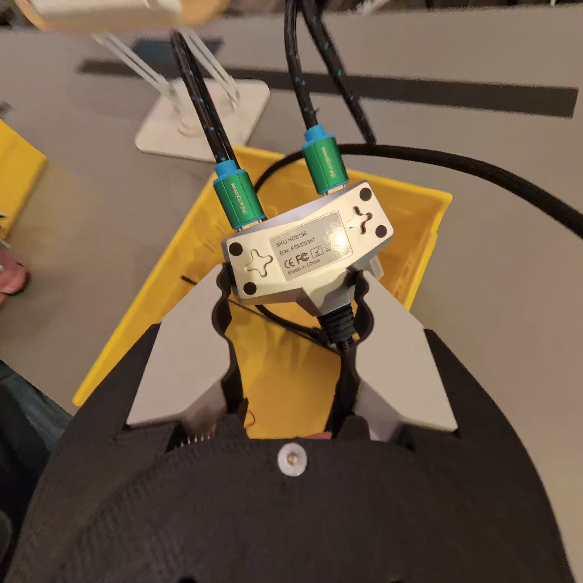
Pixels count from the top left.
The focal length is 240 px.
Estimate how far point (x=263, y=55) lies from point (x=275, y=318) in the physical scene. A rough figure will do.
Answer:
Somewhere around 49 centimetres.
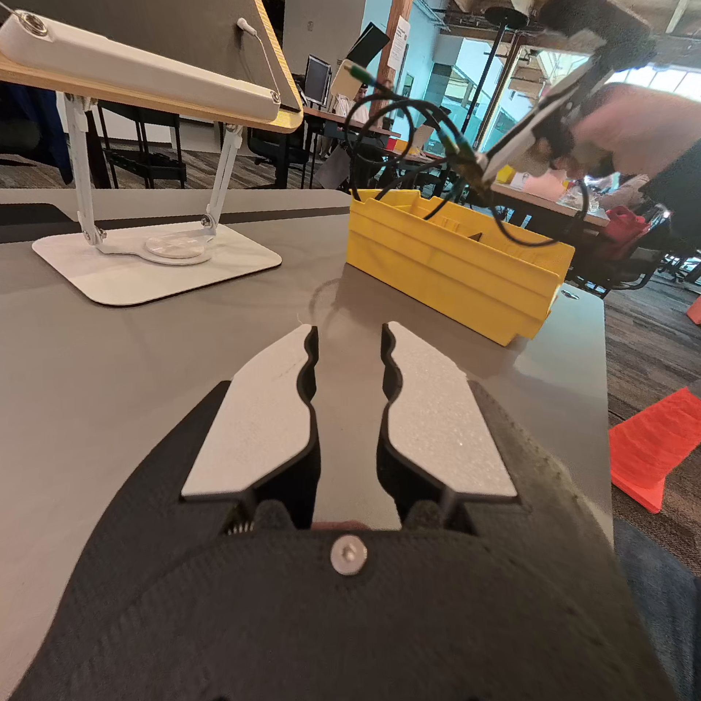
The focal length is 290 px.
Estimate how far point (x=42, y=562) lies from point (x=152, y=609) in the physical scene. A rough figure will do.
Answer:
Somewhere around 14 centimetres.
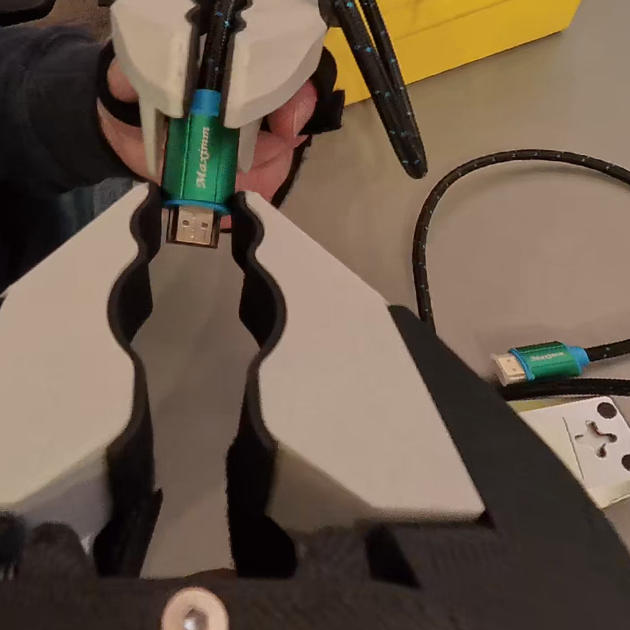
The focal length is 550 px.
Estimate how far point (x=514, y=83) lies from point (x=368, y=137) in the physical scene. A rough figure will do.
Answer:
Somewhere around 11 centimetres.
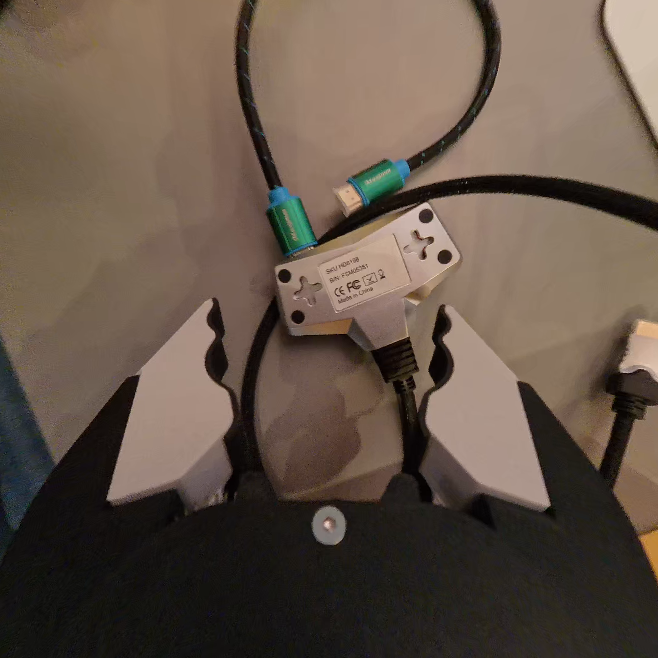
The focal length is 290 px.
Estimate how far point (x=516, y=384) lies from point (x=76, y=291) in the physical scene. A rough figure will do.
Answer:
Somewhere around 23 centimetres.
